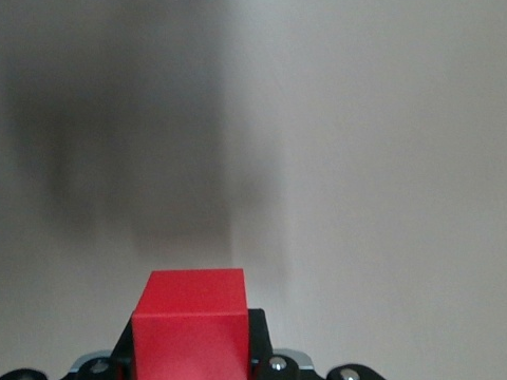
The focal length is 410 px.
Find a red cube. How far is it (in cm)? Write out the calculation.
Location: (191, 315)
Edges: (135, 343), (249, 341)
Span in pixels = sqrt((249 - 135)**2 + (343 - 341)**2) = 114 px
Real span ~ 3.4 cm
Distance = focal length * real span / span in pixels = 410 * 3.4 / 114 = 12.2 cm
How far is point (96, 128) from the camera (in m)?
0.219
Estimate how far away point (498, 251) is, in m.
0.232
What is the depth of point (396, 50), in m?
0.233
